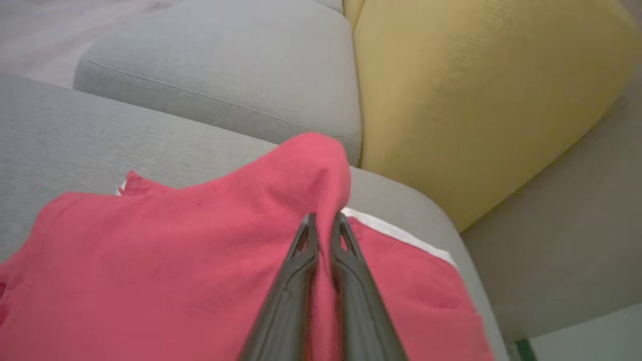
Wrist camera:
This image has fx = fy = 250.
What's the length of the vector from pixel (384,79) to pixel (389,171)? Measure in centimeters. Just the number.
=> 23.5
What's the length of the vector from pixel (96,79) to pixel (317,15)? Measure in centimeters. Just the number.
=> 95.1
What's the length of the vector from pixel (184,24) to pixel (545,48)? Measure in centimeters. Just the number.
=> 69.5
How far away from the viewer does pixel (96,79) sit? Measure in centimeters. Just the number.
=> 40.1
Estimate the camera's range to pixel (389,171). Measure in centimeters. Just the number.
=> 48.4
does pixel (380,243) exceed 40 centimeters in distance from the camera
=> no
